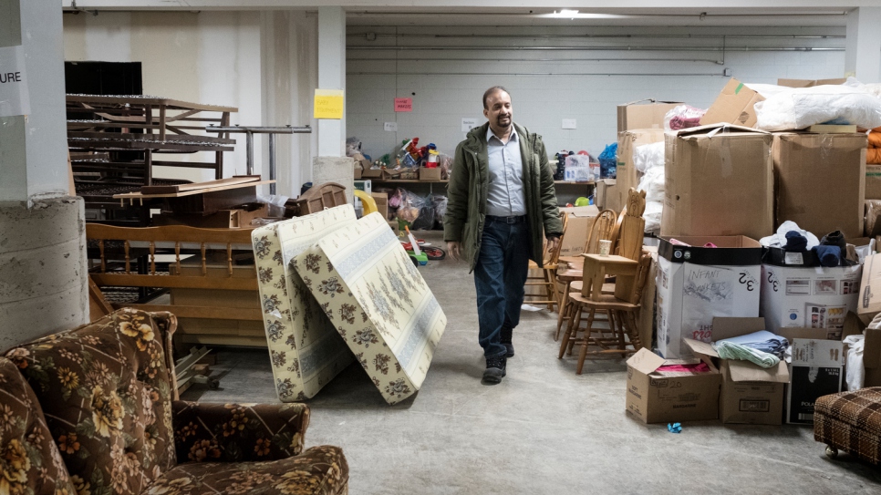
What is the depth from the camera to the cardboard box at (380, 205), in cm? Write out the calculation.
Edge pixels: (374, 192), (387, 219)
Physical size across the view ≈ 39.4 cm
Size in pixels = √((387 − 374)² + (219 − 192)²) = 30 px
Focal length ≈ 750 px
Distance = focal length × physical size / size in pixels = 750 × 39.4 / 30 = 985.0 cm
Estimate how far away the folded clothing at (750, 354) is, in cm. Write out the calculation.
Edge pixels: (712, 346), (780, 361)
Physical size across the view ≈ 31.7 cm
Size in pixels = √((780 − 712)² + (361 − 346)²) = 70 px
Distance = focal length × physical size / size in pixels = 750 × 31.7 / 70 = 339.6 cm
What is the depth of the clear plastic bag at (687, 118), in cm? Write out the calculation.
Edge pixels: (663, 120), (705, 111)
Physical size across the view ≈ 32.4 cm
Size in pixels = √((705 − 663)² + (120 − 111)²) = 43 px
Distance = focal length × physical size / size in pixels = 750 × 32.4 / 43 = 565.1 cm
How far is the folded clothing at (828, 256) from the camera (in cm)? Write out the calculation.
Edge pixels: (811, 250), (841, 250)
Physical size across the view ≈ 14.7 cm
Size in pixels = 841 − 811 = 30 px
Distance = focal length × physical size / size in pixels = 750 × 14.7 / 30 = 367.5 cm
